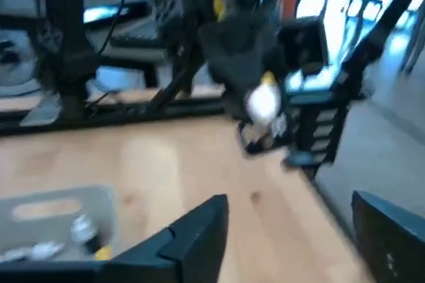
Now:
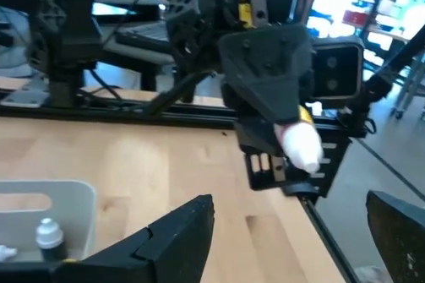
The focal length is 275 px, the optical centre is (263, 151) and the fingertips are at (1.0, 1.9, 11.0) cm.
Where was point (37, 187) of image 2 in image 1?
[67, 194]
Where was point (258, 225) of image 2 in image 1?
[263, 199]
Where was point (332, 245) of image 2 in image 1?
[334, 212]
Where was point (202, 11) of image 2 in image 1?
[185, 13]
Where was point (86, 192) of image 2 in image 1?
[106, 195]
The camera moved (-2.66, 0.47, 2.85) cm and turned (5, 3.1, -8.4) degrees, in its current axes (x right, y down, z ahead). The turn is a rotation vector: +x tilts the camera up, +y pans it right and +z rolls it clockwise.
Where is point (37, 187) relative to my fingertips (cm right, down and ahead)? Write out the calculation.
In image 1: (67, 194)
Lens distortion: small
With the camera's turn undone = (67, 194) rotated by (-5, -3.1, 8.4) degrees = (34, 189)
Shift in x = 34 − 37 = -3 px, too small to triangulate
Estimated depth ≈ 22.7 cm
Right of the camera ≈ -18.9 cm
Down from the camera ≈ 3.0 cm
Offset = (right, down, depth) − fingertips = (-18.9, 3.0, 22.7) − (1.0, 1.9, 11.0) = (-19.9, 1.1, 11.7) cm
Would closing now pinch that exact spot? no
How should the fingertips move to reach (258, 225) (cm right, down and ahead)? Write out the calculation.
In image 1: (263, 199)
Lens distortion: small
With the camera's turn undone = (263, 199) rotated by (-5, -3.1, 8.4) degrees = (239, 223)
Shift in x = 239 − 258 = -19 px
Pixels from centre = 239 − 263 = -24 px
Depth = (focal length × move right − pixels from centre × move ahead) ÷ shift = (275 × (-2.66) − (-24) × 2.85) ÷ (-19) = (-731.5 − (-68.4)) ÷ (-19) = -663.1 ÷ (-19) = 34.9 cm
Right of the camera ≈ -0.5 cm
Down from the camera ≈ 9.3 cm
Offset = (right, down, depth) − fingertips = (-0.5, 9.3, 34.9) − (1.0, 1.9, 11.0) = (-1.5, 7.4, 23.9) cm
Would closing now pinch that exact spot? no
